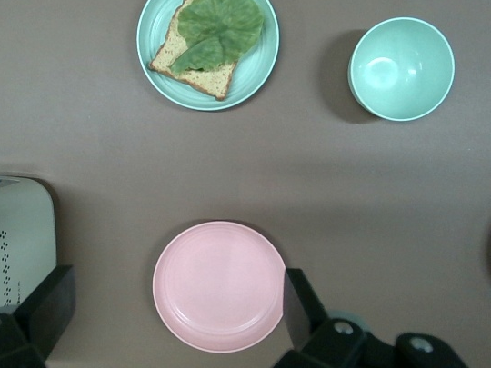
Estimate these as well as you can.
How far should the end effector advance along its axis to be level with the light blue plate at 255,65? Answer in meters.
0.354
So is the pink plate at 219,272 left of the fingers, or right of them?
right
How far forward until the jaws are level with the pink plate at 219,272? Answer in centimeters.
36.0
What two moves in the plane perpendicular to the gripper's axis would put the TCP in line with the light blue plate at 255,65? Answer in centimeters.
8.5 right; 15.8 up
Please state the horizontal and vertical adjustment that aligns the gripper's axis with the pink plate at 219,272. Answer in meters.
0.035 right; 0.150 down
